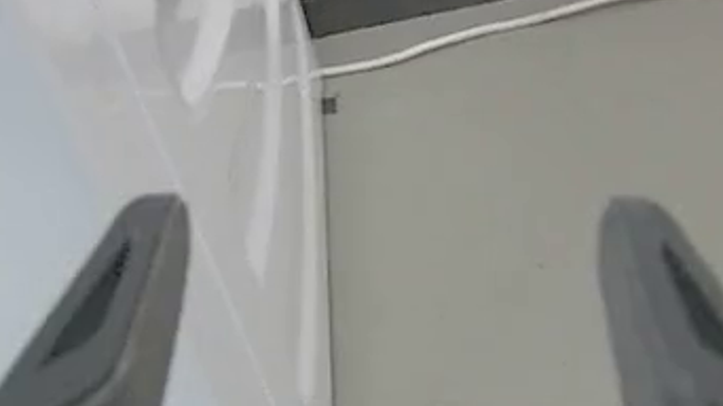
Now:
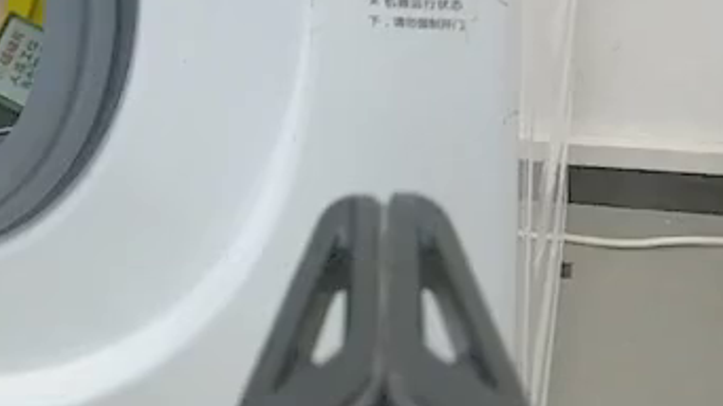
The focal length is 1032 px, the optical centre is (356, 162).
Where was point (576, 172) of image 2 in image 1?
[310, 3]
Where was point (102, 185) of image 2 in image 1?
out of view
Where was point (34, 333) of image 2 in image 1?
out of view
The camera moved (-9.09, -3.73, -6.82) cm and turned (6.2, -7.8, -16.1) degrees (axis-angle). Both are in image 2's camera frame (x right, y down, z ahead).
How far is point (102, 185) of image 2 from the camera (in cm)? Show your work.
In image 1: out of view, so can't triangulate
Depth by eye ≈ 40.4 cm
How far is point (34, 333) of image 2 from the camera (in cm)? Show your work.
In image 1: out of view, so can't triangulate
Depth by eye ≈ 45.9 cm
